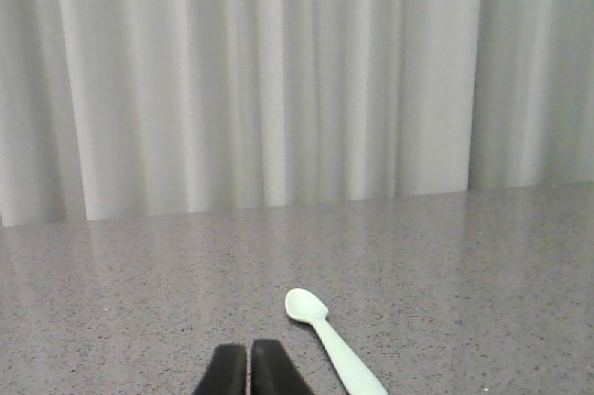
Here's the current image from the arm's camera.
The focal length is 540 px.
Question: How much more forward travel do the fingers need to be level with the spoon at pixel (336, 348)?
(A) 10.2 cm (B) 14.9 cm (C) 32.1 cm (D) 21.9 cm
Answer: (D)

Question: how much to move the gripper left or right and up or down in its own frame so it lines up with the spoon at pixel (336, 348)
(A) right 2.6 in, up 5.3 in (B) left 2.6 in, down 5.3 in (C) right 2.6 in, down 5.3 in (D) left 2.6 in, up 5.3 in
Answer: (C)

